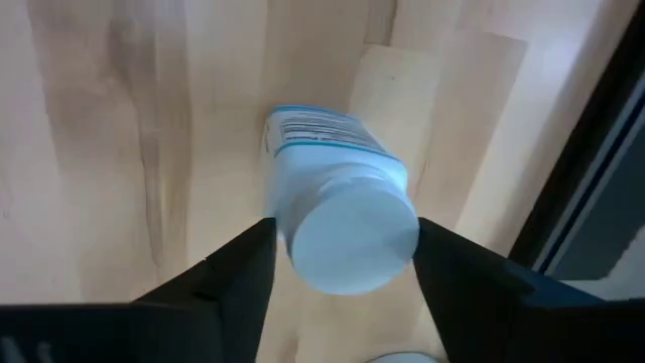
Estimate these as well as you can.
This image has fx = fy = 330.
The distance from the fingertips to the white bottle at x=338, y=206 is 0.024 m.
